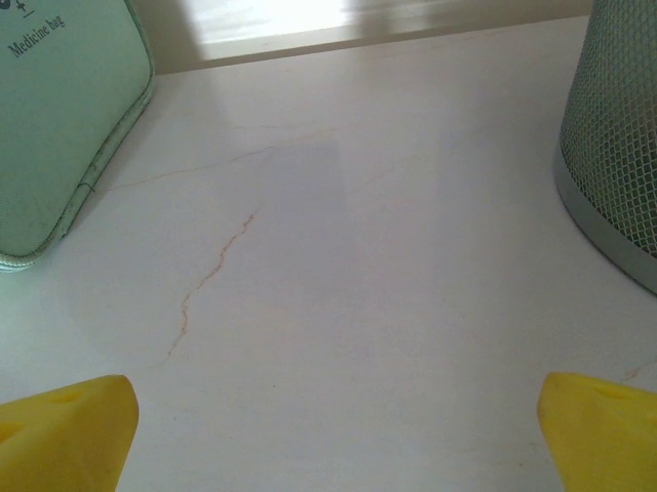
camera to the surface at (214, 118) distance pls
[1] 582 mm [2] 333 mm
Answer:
[2]
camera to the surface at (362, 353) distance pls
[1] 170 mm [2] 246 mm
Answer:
[1]
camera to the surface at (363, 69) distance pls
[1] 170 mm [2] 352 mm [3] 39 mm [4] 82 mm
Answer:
[2]
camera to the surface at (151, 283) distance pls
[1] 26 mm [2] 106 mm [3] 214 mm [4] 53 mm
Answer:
[3]
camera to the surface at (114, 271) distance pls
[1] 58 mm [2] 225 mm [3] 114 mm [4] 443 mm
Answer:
[2]
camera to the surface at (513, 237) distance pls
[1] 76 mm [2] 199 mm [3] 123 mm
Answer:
[2]
